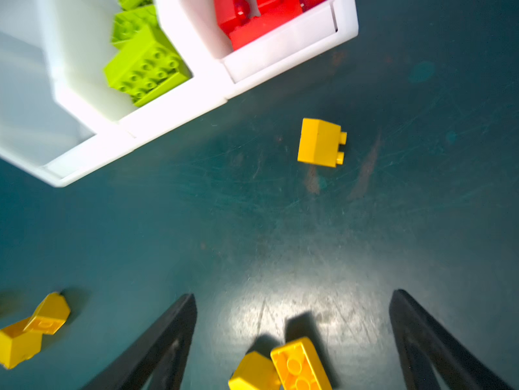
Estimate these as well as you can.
Operator: Scanning the photo bottom row first and moving up, which gets encountered earlier, the green brick located at (x=148, y=67) or the small yellow lego located at (x=51, y=314)? Format: JSON
Robot: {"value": "the small yellow lego"}
Operator: Would taping a card over the left half of the image leave the green brick located at (x=148, y=67) mostly uncovered? Format: JSON
Robot: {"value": "no"}
Operator: From the camera's view, would pushing the green brick located at (x=148, y=67) on its right side make it slide toward the small yellow lego located at (x=51, y=314)? Format: JSON
Robot: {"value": "yes"}
